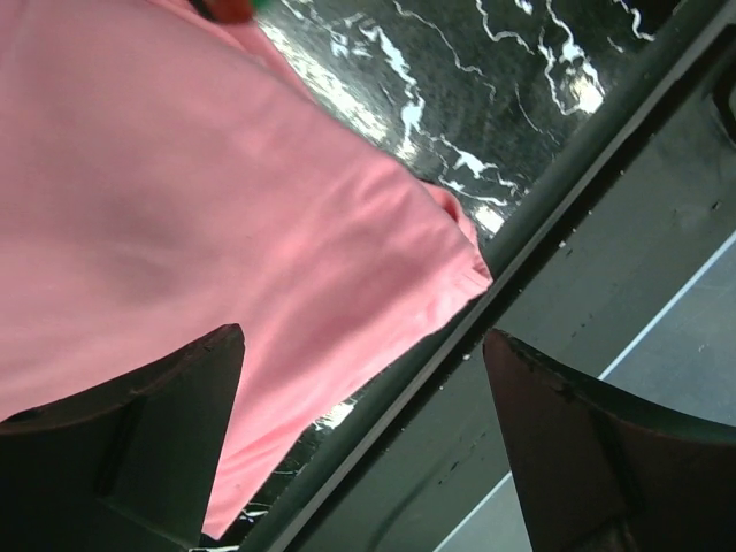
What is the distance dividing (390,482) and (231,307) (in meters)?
0.195

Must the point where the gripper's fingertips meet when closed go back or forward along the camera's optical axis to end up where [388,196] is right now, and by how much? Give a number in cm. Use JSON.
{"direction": "forward", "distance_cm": 1.9}

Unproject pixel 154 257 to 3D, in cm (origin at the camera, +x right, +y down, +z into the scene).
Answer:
(-7.1, -0.8, 14.7)

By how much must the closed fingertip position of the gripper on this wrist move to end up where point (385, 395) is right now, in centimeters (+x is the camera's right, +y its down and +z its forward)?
(1.1, 4.9, 11.8)

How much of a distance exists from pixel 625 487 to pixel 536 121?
0.598 ft

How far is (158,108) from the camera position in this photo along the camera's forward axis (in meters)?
0.128

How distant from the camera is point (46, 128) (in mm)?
122

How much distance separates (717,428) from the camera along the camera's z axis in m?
0.072

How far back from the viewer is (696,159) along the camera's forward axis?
0.256 metres

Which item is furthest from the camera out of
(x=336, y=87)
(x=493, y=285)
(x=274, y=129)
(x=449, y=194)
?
(x=493, y=285)

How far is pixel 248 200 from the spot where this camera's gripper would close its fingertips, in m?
0.060

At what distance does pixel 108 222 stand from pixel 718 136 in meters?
0.309

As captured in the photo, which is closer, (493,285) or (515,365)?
(515,365)

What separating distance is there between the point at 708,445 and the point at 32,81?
0.536 ft

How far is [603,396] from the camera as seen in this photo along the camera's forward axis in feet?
0.291

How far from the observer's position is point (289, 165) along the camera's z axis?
15.1 cm

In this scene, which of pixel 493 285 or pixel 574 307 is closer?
pixel 493 285

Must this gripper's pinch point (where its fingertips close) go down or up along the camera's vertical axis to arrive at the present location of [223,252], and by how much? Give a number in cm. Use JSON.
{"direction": "up", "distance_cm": 2.9}

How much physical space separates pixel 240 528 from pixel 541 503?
0.234 m

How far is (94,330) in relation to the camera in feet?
0.489

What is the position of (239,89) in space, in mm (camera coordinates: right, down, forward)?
(-40, -58, 136)

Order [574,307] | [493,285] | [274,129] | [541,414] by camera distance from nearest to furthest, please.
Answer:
[541,414] → [274,129] → [493,285] → [574,307]

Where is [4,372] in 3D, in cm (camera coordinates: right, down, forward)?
(-11.8, 3.0, 14.3)

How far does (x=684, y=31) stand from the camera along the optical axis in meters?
0.215

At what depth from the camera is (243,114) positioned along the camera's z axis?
0.453 feet

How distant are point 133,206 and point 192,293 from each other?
3.6cm

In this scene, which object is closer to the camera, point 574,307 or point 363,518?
point 574,307
